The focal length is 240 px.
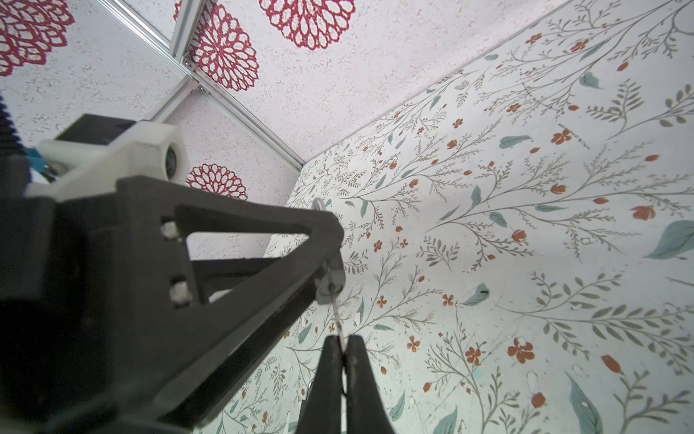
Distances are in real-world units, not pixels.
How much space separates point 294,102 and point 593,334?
0.690m

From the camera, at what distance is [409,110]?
48.9 cm

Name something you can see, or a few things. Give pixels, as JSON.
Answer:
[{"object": "thin metal key", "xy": [336, 312]}]

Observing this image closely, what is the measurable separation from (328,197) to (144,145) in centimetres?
43.1

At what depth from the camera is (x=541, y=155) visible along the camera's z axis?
25.4 centimetres

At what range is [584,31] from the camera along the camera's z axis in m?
0.292

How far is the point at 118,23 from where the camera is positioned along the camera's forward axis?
22.01 inches

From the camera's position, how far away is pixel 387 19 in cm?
45.3

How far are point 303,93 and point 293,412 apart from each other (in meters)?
0.624

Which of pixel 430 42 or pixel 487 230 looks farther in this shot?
pixel 430 42

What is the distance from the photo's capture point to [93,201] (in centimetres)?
7.6

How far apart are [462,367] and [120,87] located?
812mm

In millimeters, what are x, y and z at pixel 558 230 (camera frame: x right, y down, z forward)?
(182, 11, 212)

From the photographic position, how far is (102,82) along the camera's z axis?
1.734ft

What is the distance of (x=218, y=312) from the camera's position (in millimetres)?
67

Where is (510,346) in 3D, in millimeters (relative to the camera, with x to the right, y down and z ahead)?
(130, 96, 196)

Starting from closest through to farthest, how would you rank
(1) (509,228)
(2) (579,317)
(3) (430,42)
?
(2) (579,317) → (1) (509,228) → (3) (430,42)

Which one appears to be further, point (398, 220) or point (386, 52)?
point (386, 52)
